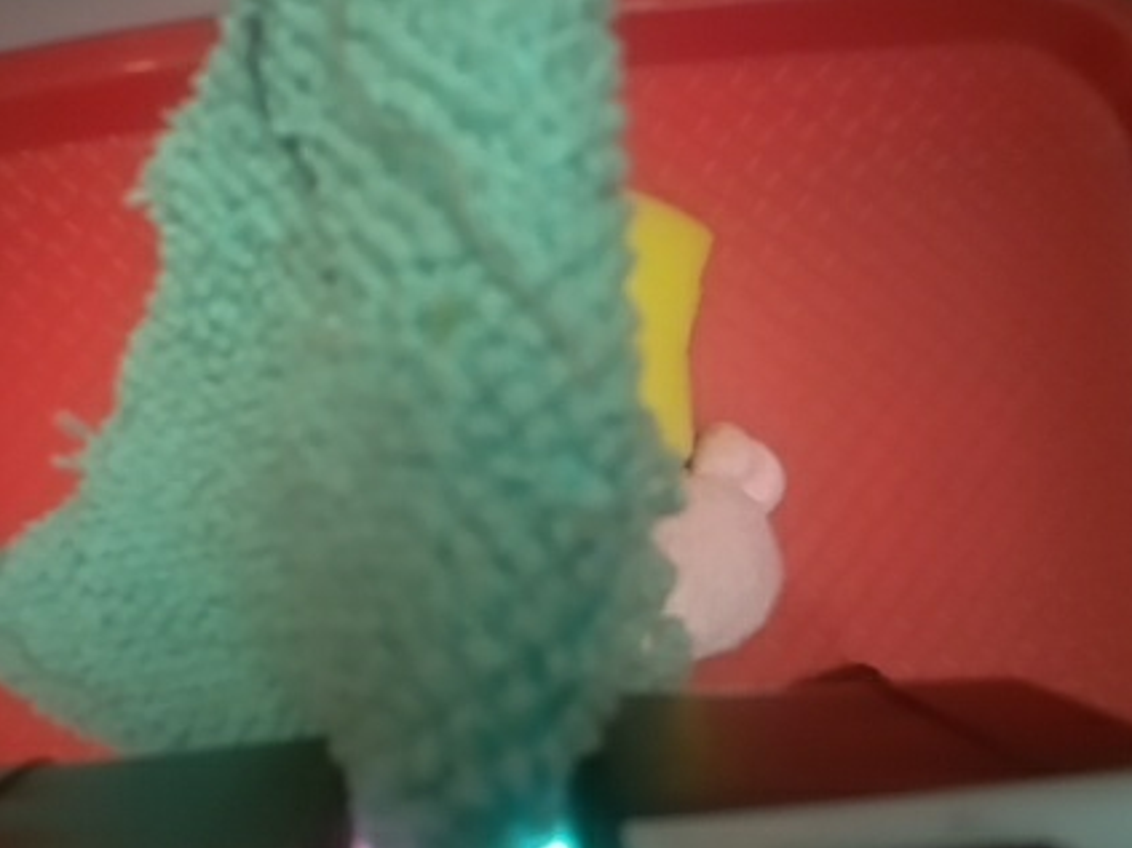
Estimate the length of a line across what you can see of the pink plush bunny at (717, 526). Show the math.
Physical size ~ 5.1 cm
Opposite edges: (714, 654), (720, 427)
Apparent size = sqrt((720 - 714)**2 + (654 - 427)**2) = 227 px
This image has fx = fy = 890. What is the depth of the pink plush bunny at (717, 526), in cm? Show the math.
Distance = focal length * physical size / apparent size = 890 * 5.1 / 227 = 20.0 cm
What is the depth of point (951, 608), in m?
0.22
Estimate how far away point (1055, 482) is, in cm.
22.4
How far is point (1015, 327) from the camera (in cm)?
22.3
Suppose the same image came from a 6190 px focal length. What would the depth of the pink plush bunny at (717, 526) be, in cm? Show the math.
Distance = focal length * physical size / apparent size = 6190 * 5.1 / 227 = 139.1 cm
